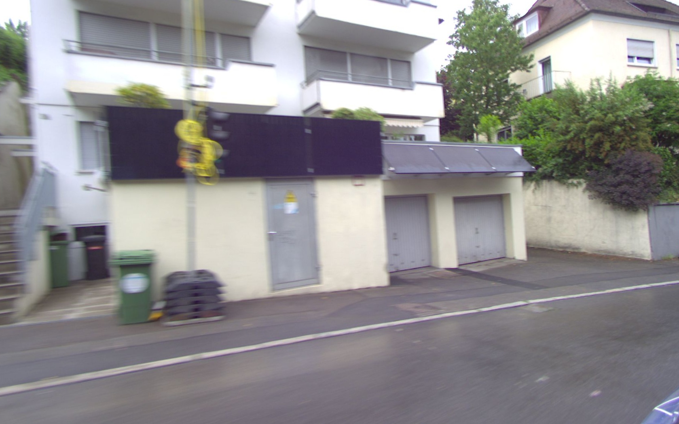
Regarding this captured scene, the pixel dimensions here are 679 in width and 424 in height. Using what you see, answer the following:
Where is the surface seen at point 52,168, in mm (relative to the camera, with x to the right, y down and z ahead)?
(-7169, -1033, 10125)

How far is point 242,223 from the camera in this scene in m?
7.37

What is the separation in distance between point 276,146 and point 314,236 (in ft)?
6.04

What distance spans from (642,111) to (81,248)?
18.7 meters

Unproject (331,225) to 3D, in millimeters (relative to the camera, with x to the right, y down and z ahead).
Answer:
(-151, 268, 8207)

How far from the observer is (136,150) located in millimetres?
6513

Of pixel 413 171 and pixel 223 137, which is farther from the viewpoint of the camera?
pixel 413 171

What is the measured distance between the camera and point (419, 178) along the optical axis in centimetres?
1095

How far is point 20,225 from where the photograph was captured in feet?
21.0

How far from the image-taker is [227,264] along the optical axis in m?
7.22

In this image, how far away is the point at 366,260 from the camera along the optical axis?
338 inches

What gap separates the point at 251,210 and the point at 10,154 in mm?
14368

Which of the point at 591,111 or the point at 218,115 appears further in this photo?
the point at 591,111

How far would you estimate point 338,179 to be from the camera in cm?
835

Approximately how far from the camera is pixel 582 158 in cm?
1444

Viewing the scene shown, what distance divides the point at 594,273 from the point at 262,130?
8787 mm

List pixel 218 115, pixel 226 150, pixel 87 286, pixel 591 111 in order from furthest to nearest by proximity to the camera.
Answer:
pixel 591 111
pixel 87 286
pixel 226 150
pixel 218 115

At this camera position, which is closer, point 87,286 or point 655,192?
point 87,286

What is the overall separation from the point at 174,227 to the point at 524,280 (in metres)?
7.67

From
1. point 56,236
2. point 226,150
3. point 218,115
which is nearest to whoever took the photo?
point 218,115

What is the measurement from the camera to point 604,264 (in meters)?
11.5

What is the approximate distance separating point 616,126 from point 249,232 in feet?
41.1

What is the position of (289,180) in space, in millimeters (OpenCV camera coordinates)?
(-980, -589, 7873)
